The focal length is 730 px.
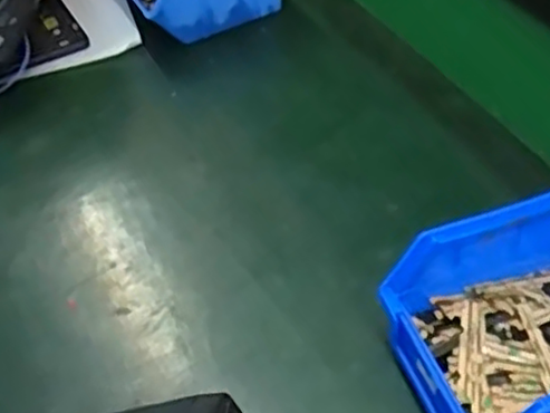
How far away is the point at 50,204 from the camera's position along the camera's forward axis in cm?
51.9

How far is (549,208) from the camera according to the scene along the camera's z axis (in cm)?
38.5

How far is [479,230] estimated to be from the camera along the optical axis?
1.241 feet

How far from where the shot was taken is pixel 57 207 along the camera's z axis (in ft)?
1.687

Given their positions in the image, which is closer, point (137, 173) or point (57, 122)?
point (137, 173)

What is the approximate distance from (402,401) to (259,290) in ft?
0.354

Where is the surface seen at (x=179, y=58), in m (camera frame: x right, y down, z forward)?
(-0.080, -0.123, 0.609)

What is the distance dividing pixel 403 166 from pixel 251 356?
0.599 feet

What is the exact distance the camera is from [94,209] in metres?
0.497

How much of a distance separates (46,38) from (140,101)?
10.6cm

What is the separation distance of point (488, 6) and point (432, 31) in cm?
9.7

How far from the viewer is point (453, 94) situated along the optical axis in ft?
1.802

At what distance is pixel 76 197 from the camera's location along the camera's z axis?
51.8cm

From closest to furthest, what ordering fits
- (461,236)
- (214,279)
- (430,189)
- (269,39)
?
(461,236)
(214,279)
(430,189)
(269,39)

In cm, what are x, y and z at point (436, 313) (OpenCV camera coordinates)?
(8.9, 5.8, 40.2)

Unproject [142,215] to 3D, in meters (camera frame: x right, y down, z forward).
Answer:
(-0.087, 0.006, 0.487)

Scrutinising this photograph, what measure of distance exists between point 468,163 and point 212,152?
7.21 inches

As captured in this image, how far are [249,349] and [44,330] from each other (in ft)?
0.398

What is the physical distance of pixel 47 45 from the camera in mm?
612

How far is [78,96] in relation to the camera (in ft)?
1.959

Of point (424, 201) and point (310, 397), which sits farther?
point (424, 201)

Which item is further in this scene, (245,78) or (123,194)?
(245,78)

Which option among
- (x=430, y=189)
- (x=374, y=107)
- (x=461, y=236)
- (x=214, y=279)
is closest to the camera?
(x=461, y=236)
